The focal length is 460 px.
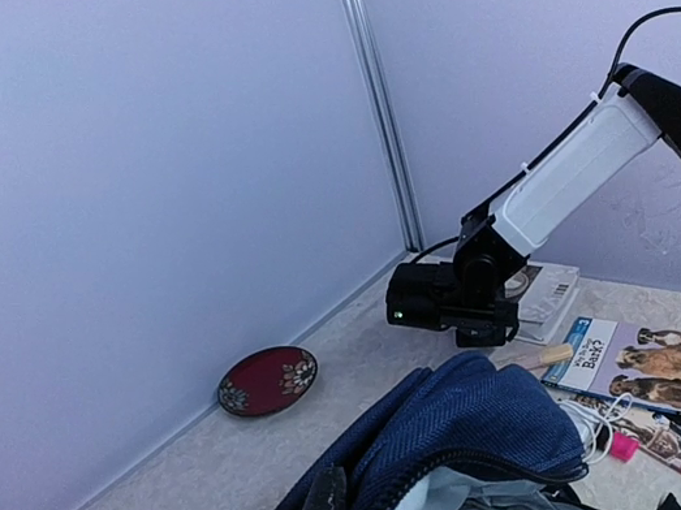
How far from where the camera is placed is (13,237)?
46.7 cm

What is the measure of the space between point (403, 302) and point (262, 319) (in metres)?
0.319

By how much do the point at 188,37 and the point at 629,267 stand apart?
2.697 ft

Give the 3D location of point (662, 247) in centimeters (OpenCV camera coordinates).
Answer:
(54.8, -1.4, 65.2)

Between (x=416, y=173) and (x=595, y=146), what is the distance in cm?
60.6

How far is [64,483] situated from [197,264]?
1.268 feet

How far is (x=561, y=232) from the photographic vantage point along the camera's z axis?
2.567 ft

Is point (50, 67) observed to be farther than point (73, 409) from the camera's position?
No

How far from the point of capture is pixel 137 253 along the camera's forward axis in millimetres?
591

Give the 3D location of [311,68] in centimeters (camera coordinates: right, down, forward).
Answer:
(-5.1, -33.3, 77.6)

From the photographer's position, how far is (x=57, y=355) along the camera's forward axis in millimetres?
516

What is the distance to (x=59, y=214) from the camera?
508mm

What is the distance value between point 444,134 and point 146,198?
556 mm

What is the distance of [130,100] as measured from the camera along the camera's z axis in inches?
21.94

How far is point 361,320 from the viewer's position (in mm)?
788

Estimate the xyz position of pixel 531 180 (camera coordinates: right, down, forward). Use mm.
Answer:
(173, -68, 389)

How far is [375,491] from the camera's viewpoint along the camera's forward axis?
0.255ft

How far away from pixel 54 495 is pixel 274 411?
1.172ft

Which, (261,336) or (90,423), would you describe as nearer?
(90,423)

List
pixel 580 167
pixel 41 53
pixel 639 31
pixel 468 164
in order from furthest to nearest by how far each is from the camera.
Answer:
pixel 468 164
pixel 639 31
pixel 41 53
pixel 580 167

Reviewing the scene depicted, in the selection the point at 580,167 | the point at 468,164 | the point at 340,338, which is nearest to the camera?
the point at 580,167

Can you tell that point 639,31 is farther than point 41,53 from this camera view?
Yes

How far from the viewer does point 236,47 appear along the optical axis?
66.1 cm
